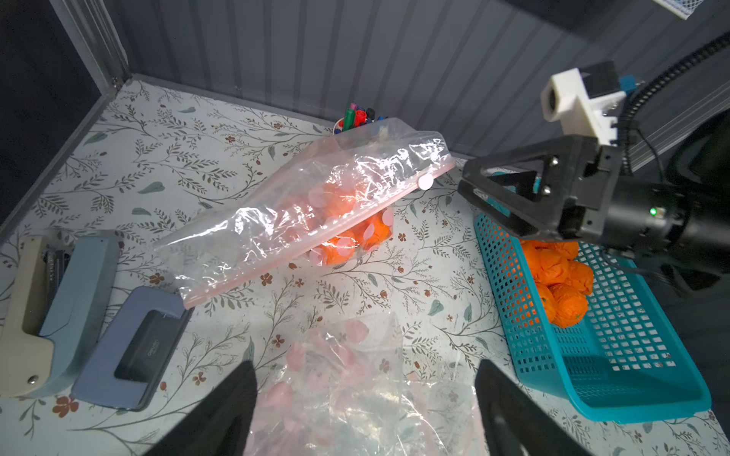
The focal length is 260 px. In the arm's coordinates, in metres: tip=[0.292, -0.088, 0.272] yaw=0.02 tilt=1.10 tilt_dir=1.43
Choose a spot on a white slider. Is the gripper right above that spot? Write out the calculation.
White slider: at (426, 182)
Spot straight below the gripper: (298, 401)
Error right in the picture ≈ 0.070 m
Error up in the picture ≈ 0.149 m
Picture right, in the arm's axes = (cos(yaw), sin(yaw)) = (cos(0.02), sin(0.02)) = (1.000, 0.020)
Picture up, in the arm's axes = (-sin(yaw), cos(yaw)) = (-0.020, 1.000)
Move = error right · picture right + error up · picture up = 0.070 · (1.000, 0.020) + 0.149 · (-0.020, 1.000) = (0.067, 0.150) m
Goal = tip + move = (0.292, -0.088) + (0.067, 0.150) = (0.359, 0.062) m
Distance to move = √(0.067² + 0.150²) = 0.164 m
Lined up (within 0.02 m)? 0.164 ≥ 0.02, so no
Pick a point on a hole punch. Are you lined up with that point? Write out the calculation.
Hole punch: at (134, 347)
Spot straight below the gripper: (298, 401)
Error right in the picture ≈ -0.176 m
Error up in the picture ≈ 0.044 m
Picture right, in the arm's axes = (cos(yaw), sin(yaw)) = (cos(0.02), sin(0.02)) = (1.000, 0.020)
Picture up, in the arm's axes = (-sin(yaw), cos(yaw)) = (-0.020, 1.000)
Move = error right · picture right + error up · picture up = -0.176 · (1.000, 0.020) + 0.044 · (-0.020, 1.000) = (-0.177, 0.040) m
Goal = tip + move = (0.292, -0.088) + (-0.177, 0.040) = (0.115, -0.048) m
Distance to move = √((-0.177)² + 0.040²) = 0.181 m
Lined up (within 0.02 m)? 0.181 ≥ 0.02, so no
